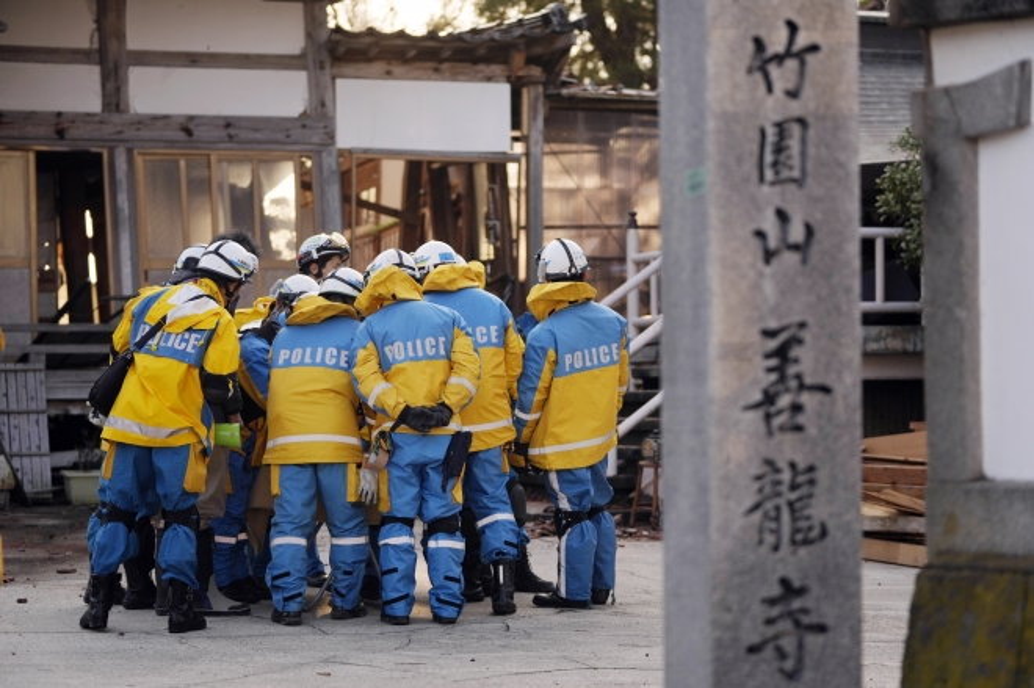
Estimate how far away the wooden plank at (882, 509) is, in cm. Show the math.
Edges: (860, 509), (898, 511)
Real size ≈ 29.9 cm
Apparent size = √((898 - 860)² + (511 - 509)²) = 38 px
Focal length ≈ 1530 px
Distance = focal length × real size / apparent size = 1530 × 29.9 / 38 = 1203.9 cm
